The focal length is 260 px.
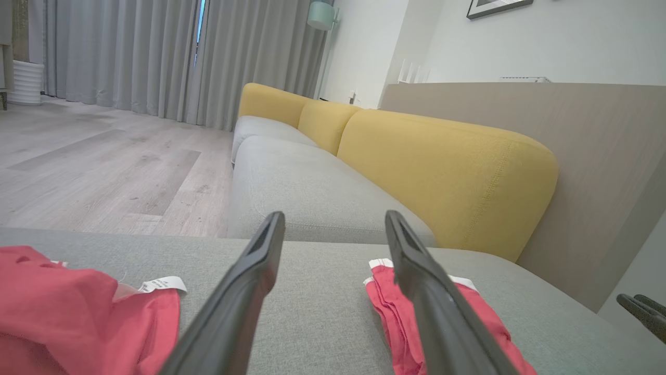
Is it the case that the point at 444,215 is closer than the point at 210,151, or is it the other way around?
the point at 444,215

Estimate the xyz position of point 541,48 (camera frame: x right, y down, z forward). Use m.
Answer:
(0.939, -0.683, 1.098)

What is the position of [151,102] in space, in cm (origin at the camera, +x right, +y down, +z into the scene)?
(-211.3, -113.1, 288.7)

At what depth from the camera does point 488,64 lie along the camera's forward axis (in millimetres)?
1349

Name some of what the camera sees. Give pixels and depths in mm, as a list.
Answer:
- pale lampshade [319,14]: 2697 mm
- pale wood-plank floor [104,167]: 1321 mm

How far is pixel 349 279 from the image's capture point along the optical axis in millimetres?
341

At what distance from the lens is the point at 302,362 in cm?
21.0

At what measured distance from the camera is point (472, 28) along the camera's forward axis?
1472 mm

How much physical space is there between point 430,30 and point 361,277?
2029mm

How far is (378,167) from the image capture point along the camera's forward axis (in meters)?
1.199

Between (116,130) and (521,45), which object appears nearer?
(521,45)

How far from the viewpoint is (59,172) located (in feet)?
3.733

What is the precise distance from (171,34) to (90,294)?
11.755 ft

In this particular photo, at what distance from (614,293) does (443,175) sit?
66.7cm

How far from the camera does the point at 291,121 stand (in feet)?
8.668

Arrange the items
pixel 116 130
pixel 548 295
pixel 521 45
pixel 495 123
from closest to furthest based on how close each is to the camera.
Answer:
pixel 548 295, pixel 495 123, pixel 521 45, pixel 116 130

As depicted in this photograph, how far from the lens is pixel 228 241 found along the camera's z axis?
37.5 centimetres

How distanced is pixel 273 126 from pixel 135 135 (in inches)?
44.49
